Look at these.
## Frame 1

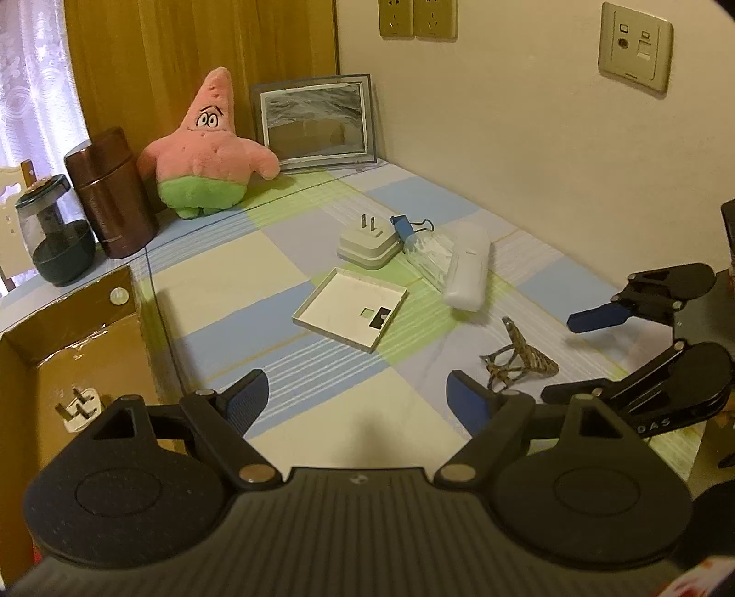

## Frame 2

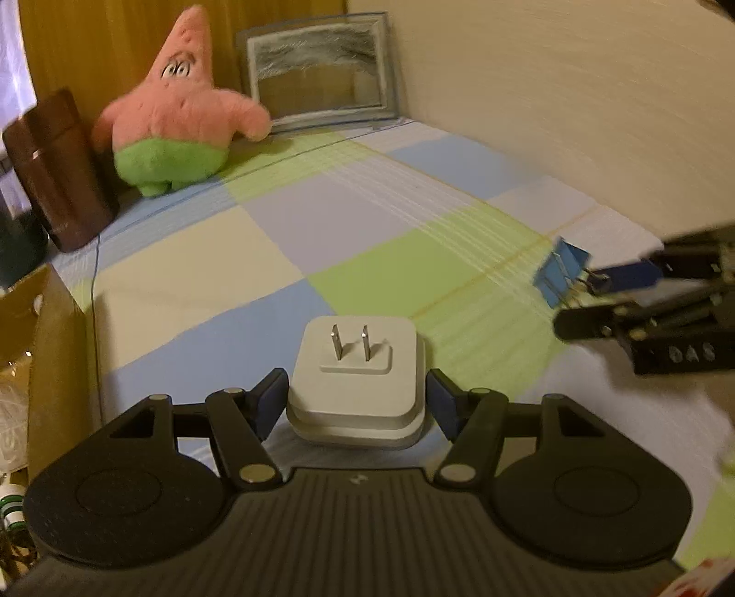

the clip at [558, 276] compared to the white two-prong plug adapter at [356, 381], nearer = The white two-prong plug adapter
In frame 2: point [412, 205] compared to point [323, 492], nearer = Point [323, 492]
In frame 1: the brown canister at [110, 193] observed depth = 15.4 inches
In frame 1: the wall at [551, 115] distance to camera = 12.7 inches
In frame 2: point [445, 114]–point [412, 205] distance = 8.5 inches
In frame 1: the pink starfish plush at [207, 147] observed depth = 17.1 inches
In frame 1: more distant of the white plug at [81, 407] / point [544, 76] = Point [544, 76]
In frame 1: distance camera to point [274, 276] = 15.3 inches
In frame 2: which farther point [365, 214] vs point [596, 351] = Point [365, 214]
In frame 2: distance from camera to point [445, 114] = 16.1 inches
